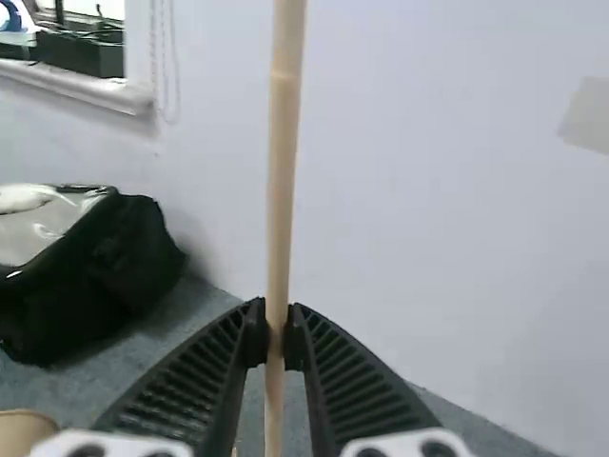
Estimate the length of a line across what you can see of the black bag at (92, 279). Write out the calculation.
Real size: about 21.0 cm
Edges: (92, 187), (92, 340)
Apparent size = 340 - 187 = 153 px
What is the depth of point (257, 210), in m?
0.63
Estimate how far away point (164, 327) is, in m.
0.61
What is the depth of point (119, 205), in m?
0.59
